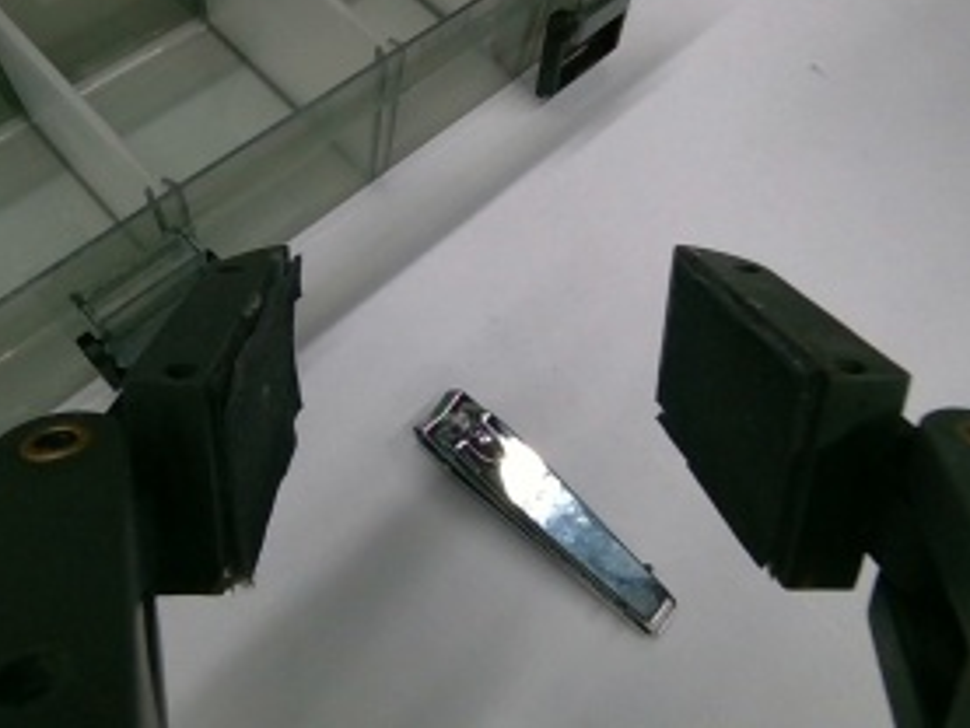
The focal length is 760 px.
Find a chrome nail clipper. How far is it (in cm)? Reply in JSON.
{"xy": [544, 509], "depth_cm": 14.0}
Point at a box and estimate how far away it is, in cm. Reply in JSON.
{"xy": [8, 113], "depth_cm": 16.6}
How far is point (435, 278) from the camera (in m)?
0.166
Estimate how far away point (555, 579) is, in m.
0.142
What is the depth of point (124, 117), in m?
0.172
